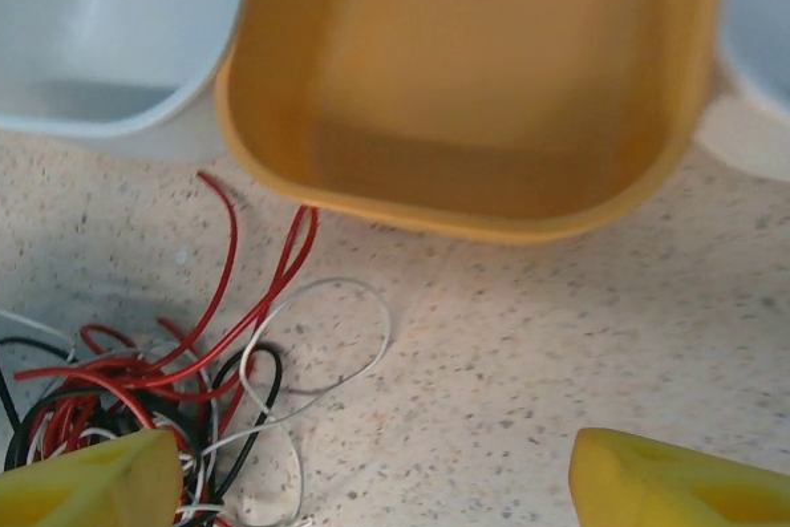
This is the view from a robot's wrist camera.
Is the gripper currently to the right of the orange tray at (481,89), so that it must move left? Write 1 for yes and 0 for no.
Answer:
0
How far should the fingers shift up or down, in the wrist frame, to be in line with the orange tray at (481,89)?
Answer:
Up by 39 millimetres
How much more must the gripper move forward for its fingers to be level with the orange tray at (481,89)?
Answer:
176 millimetres
